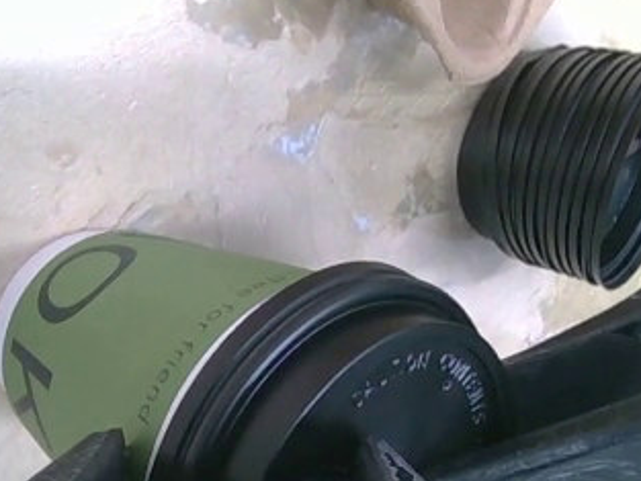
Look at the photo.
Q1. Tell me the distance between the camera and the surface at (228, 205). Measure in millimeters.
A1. 259

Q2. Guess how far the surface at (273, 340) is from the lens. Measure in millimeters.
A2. 140

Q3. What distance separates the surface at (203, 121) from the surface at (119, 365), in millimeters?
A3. 109

